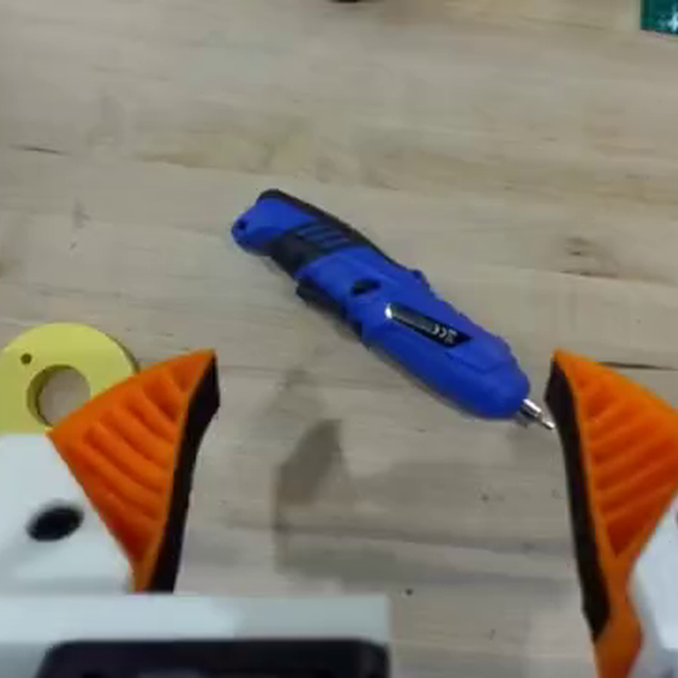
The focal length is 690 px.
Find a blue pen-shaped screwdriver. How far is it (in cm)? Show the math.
Location: (383, 326)
Opposite edges: (252, 205), (544, 420)
Apparent size = √((544 - 252)² + (420 - 205)²) = 363 px
Actual size ≈ 22.5 cm
Distance from the camera = focal length · actual size / apparent size = 690 · 22.5 / 363 = 42.8 cm
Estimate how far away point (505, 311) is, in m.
0.453
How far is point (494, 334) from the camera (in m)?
0.449
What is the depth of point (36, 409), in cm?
41.3
